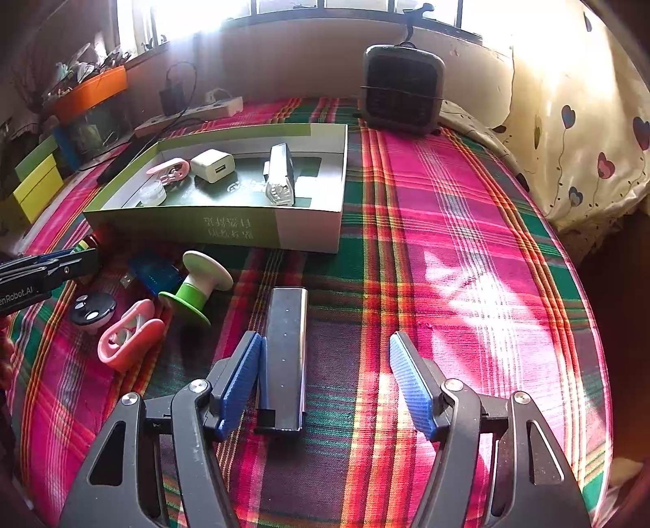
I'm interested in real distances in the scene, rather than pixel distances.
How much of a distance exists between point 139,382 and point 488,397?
6.66 inches

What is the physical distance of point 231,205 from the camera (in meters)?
0.14

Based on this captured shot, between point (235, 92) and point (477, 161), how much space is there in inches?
19.80

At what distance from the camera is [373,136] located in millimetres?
288

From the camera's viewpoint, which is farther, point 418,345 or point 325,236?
point 325,236

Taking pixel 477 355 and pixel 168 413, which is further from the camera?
pixel 477 355

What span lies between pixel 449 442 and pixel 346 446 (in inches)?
2.26

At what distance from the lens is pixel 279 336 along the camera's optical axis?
116 millimetres

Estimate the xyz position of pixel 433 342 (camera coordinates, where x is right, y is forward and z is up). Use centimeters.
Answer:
(5.9, 12.2, -3.7)

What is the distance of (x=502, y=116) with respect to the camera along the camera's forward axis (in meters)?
0.33

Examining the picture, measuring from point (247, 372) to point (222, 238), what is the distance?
0.10m

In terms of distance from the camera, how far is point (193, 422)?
5.7 centimetres

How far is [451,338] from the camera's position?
0.12 m

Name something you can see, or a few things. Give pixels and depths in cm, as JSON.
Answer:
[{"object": "dark rectangular bar", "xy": [287, 358], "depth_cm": 10.9}]

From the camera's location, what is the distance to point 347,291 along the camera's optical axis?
14.2 centimetres

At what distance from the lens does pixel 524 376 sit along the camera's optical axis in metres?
0.10

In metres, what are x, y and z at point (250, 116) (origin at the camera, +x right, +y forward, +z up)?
(-0.125, 0.358, 0.269)

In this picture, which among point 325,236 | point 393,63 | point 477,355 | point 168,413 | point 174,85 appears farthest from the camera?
point 174,85
